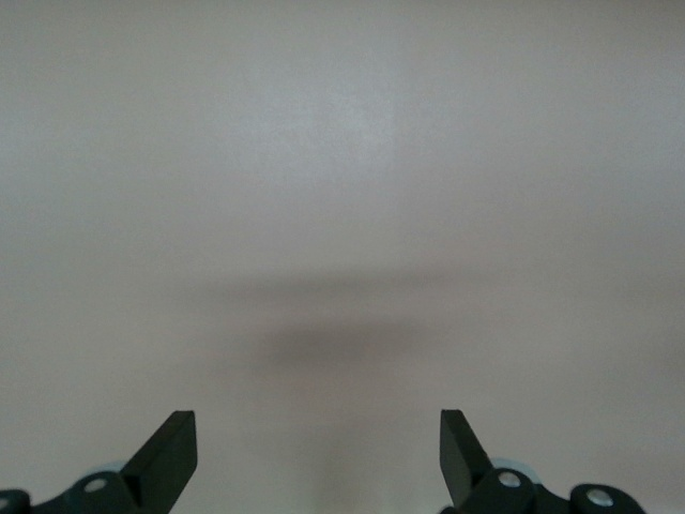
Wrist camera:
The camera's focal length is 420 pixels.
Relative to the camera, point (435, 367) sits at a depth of 0.604 m.
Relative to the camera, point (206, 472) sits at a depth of 0.626 m.
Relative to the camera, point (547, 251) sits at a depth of 0.579 m.
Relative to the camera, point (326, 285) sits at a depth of 0.585 m.
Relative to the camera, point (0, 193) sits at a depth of 0.559 m.
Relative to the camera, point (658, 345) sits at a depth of 0.601 m.
